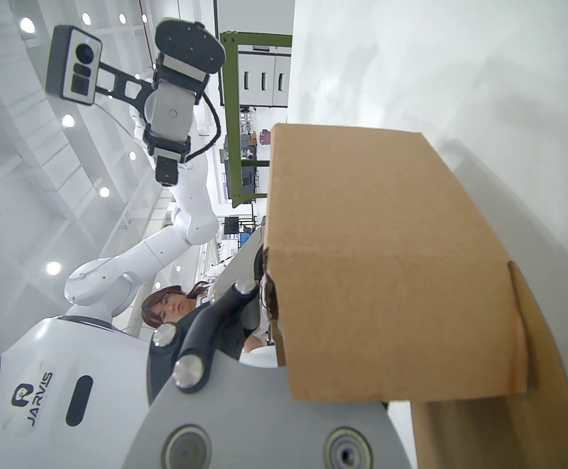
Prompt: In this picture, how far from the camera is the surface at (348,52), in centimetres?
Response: Roughly 21 cm

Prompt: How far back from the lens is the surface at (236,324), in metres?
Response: Roughly 0.08 m

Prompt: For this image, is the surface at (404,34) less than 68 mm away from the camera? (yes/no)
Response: No

